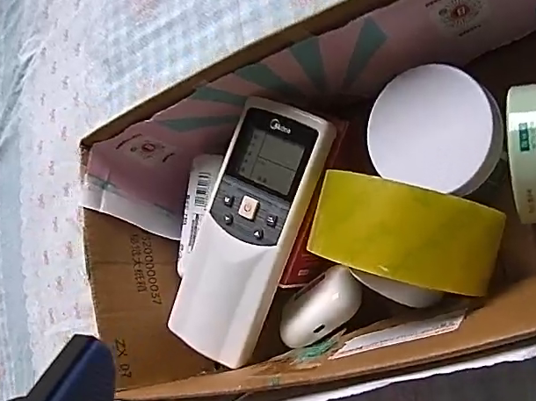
Query: If we keep only the pixel columns to the left of the yellow tape roll's center, is the white remote's center kept?
Result: yes
Query: A box must be placed so both the white remote and the yellow tape roll are to its left in the image. Which one should it sit just beside, the white remote or the yellow tape roll?
Result: the yellow tape roll
Query: If you crop this photo from the top edge downward, is the white remote the last of the two to be cut away, compared with the yellow tape roll?
Result: no
